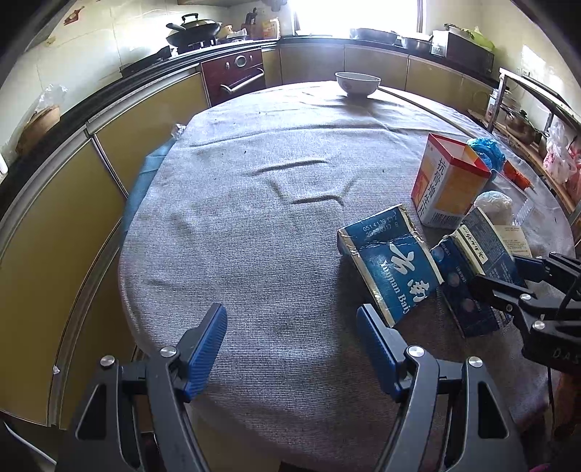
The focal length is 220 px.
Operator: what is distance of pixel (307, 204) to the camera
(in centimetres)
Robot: The depth is 21.7 centimetres.
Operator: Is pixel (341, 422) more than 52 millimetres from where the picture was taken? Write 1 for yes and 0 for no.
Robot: 1
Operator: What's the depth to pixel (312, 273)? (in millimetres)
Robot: 174 millimetres, roughly.
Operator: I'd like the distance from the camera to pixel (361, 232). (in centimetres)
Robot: The camera is 14.3 centimetres from pixel (361, 232).
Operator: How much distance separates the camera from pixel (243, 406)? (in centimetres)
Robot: I'd estimate 11.7 centimetres.
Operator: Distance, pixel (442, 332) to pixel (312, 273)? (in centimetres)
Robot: It comes to 11.7 centimetres.
